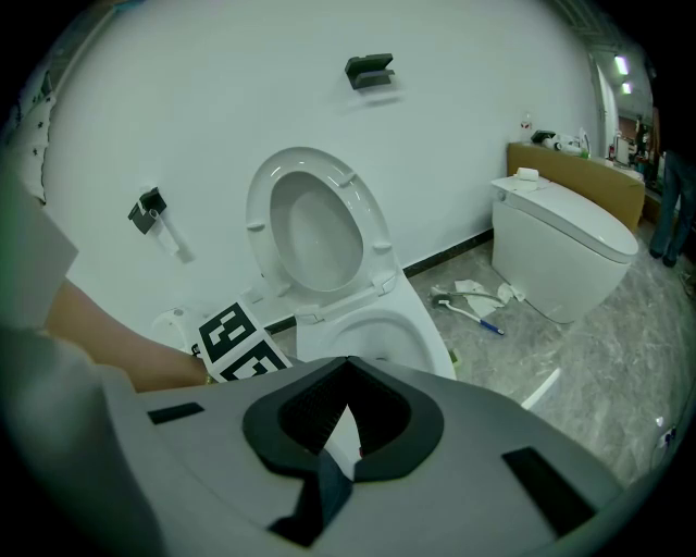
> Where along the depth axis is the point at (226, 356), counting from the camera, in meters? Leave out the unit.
0.117
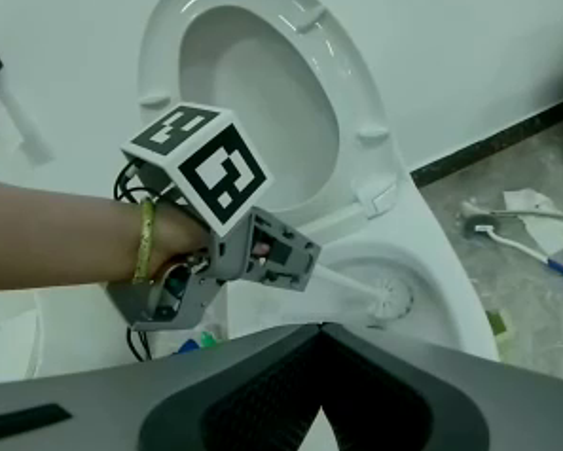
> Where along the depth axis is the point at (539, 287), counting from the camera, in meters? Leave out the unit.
0.563
